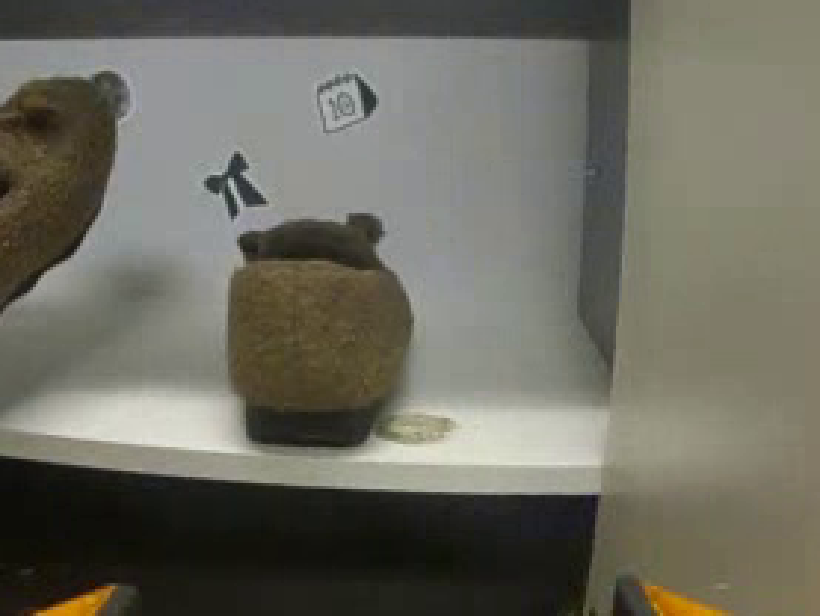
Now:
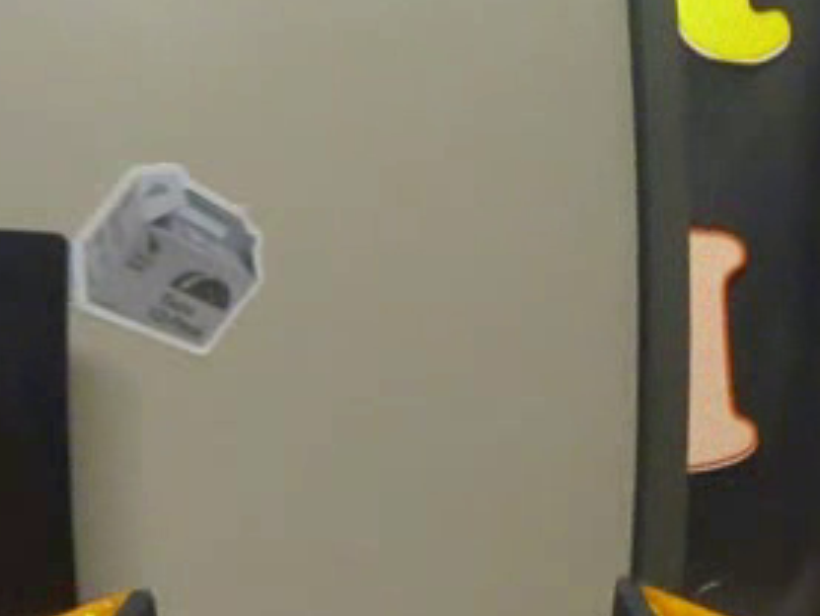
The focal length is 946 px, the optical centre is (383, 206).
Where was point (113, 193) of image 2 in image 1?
moved
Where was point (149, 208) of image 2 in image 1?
moved
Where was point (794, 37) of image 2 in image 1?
out of view
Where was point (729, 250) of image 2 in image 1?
out of view
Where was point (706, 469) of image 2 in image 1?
hidden
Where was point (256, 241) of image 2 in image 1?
moved
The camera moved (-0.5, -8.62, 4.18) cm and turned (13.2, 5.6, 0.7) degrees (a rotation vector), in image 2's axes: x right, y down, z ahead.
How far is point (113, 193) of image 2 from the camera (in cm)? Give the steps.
Same point in image 1: it moved, so can't triangulate
Depth by eye: about 25.7 cm
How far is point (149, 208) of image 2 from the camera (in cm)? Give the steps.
Same point in image 1: it moved, so can't triangulate
Depth by eye: about 25.8 cm
